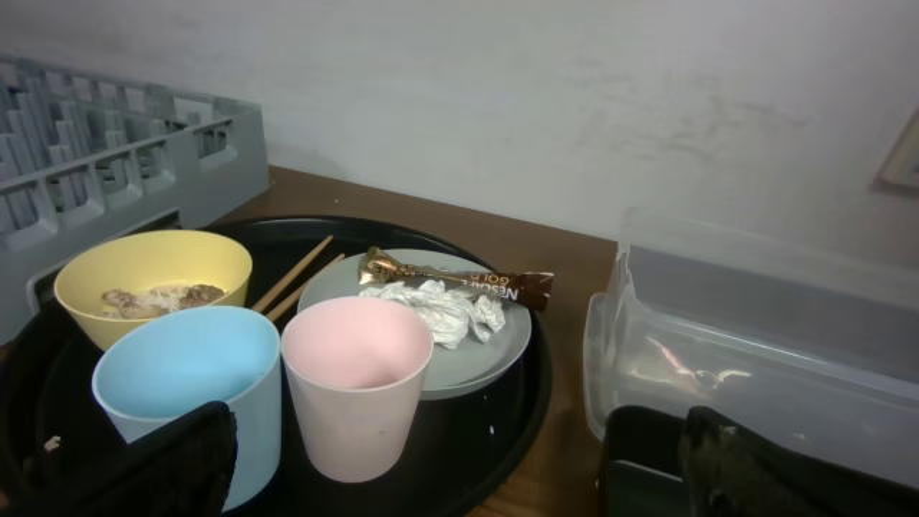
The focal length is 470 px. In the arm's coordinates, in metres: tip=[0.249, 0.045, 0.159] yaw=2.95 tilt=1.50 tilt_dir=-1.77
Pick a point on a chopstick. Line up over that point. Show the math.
Chopstick: at (292, 299)
Spot straight below the gripper: below the image
Offset right in the image ≈ -0.119 m
Offset up in the image ≈ 0.261 m
Image right, in the arm's axes = (cos(yaw), sin(yaw)) = (cos(2.95), sin(2.95)) = (-0.982, 0.190)
Image up, in the arm's axes = (-sin(yaw), cos(yaw)) = (-0.190, -0.982)
Move = offset right * image right + offset up * image up = -0.119 * (-0.982, 0.190) + 0.261 * (-0.190, -0.982) = (0.067, -0.279) m
Target = tip + move = (0.249, 0.045) + (0.067, -0.279) = (0.316, -0.234) m
Distance to move = sqrt(0.067^2 + (-0.279)^2) = 0.287 m
Already lined up (within 0.02 m)? 0.287 >= 0.02, so no
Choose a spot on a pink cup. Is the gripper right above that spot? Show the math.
Pink cup: at (355, 342)
Spot straight below the gripper: below the image
Offset right in the image ≈ -0.046 m
Offset up in the image ≈ 0.147 m
Image right, in the arm's axes = (cos(yaw), sin(yaw)) = (cos(2.95), sin(2.95)) = (-0.982, 0.190)
Image up, in the arm's axes = (-sin(yaw), cos(yaw)) = (-0.190, -0.982)
Move = offset right * image right + offset up * image up = -0.046 * (-0.982, 0.190) + 0.147 * (-0.190, -0.982) = (0.017, -0.153) m
Target = tip + move = (0.249, 0.045) + (0.017, -0.153) = (0.266, -0.108) m
Distance to move = sqrt(0.017^2 + (-0.153)^2) = 0.154 m
Lined up (within 0.02 m)? 0.154 >= 0.02, so no
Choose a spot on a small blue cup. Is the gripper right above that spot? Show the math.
Small blue cup: at (198, 358)
Spot straight below the gripper: below the image
Offset right in the image ≈ -0.122 m
Offset up in the image ≈ 0.120 m
Image right, in the arm's axes = (cos(yaw), sin(yaw)) = (cos(2.95), sin(2.95)) = (-0.982, 0.190)
Image up, in the arm's axes = (-sin(yaw), cos(yaw)) = (-0.190, -0.982)
Move = offset right * image right + offset up * image up = -0.122 * (-0.982, 0.190) + 0.120 * (-0.190, -0.982) = (0.097, -0.141) m
Target = tip + move = (0.249, 0.045) + (0.097, -0.141) = (0.346, -0.096) m
Distance to move = sqrt(0.097^2 + (-0.141)^2) = 0.171 m
Lined up (within 0.02 m)? 0.171 >= 0.02, so no
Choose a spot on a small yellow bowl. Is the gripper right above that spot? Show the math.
Small yellow bowl: at (167, 257)
Spot straight below the gripper: below the image
Offset right in the image ≈ -0.218 m
Offset up in the image ≈ 0.259 m
Image right, in the arm's axes = (cos(yaw), sin(yaw)) = (cos(2.95), sin(2.95)) = (-0.982, 0.190)
Image up, in the arm's axes = (-sin(yaw), cos(yaw)) = (-0.190, -0.982)
Move = offset right * image right + offset up * image up = -0.218 * (-0.982, 0.190) + 0.259 * (-0.190, -0.982) = (0.165, -0.296) m
Target = tip + move = (0.249, 0.045) + (0.165, -0.296) = (0.414, -0.251) m
Distance to move = sqrt(0.165^2 + (-0.296)^2) = 0.339 m
Lined up (within 0.02 m)? 0.339 >= 0.02, so no
